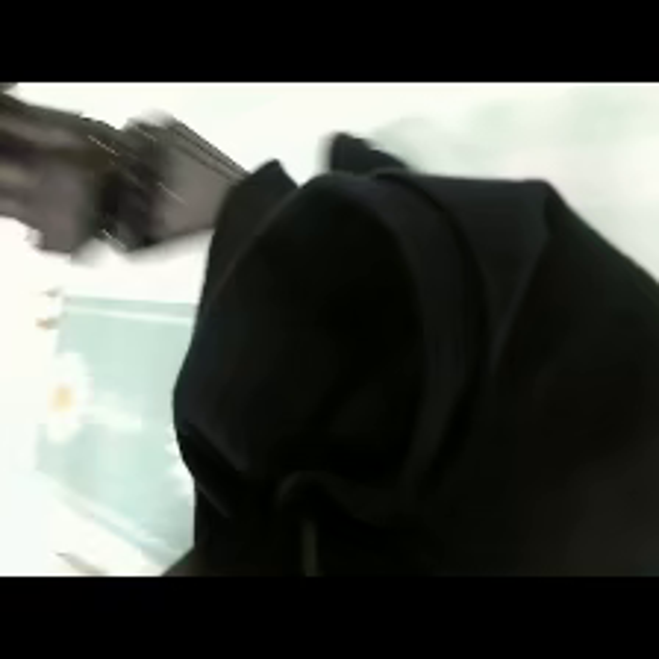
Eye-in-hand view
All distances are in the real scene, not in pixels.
So how far is the spot at pixel column 145, row 542 from the spot at pixel column 478, row 154?
48.7 cm
So how far is the spot at pixel column 63, row 510 from the spot at pixel column 298, row 116?
53.9 cm
So how far is the spot at pixel column 439, row 145 from the spot at pixel column 163, row 266?
35.6 cm
Camera-to-spot at pixel column 163, row 266 range?
74.5 cm
I'd like the distance from the camera to the spot at pixel column 145, row 542.
69.5 cm
What depth does the camera see the spot at pixel column 80, row 404 at?
83.1 cm
I want to know how far the spot at pixel column 63, row 510 is from the camera.
82.7 cm
